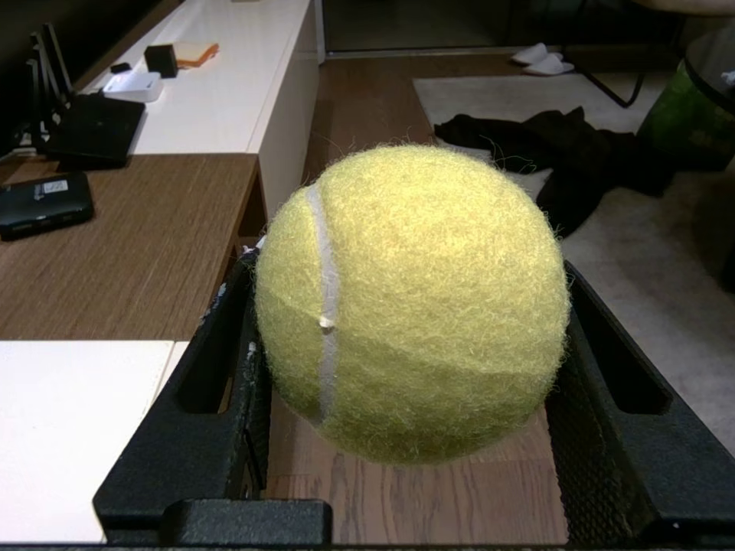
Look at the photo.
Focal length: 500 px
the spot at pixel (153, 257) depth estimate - 0.53 m
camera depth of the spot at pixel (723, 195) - 1.36 m
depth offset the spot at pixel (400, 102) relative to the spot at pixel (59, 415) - 1.52 m
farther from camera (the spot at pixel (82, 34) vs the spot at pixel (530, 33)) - the spot at pixel (530, 33)
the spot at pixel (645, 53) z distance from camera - 2.23 m
